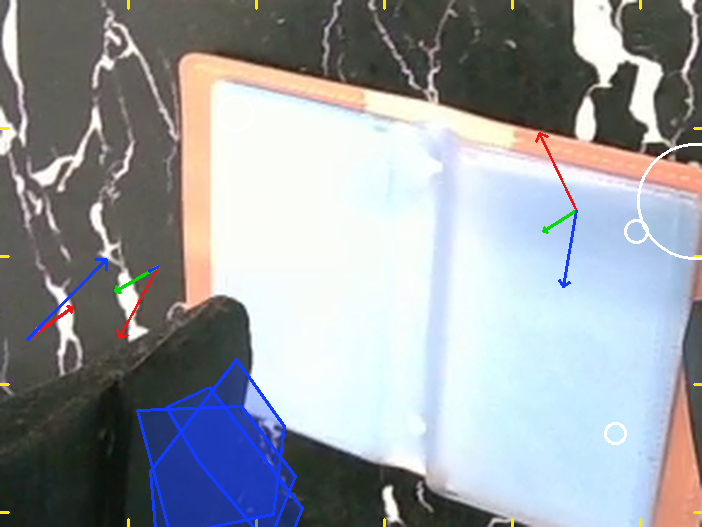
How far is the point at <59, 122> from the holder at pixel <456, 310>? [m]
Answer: Looks like 0.149m.
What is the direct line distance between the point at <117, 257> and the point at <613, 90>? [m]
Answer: That's roughly 0.177m.
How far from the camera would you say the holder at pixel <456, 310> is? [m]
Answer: 0.236m or so.
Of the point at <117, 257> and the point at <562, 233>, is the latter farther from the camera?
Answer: No
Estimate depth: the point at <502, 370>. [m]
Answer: About 0.233m.
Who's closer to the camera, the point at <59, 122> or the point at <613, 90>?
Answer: The closer one is the point at <613, 90>.
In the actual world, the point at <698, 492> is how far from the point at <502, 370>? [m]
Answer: It comes to 0.054m.
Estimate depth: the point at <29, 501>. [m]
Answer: Close to 0.084m.
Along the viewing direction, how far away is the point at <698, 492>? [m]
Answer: I'd say 0.214m.
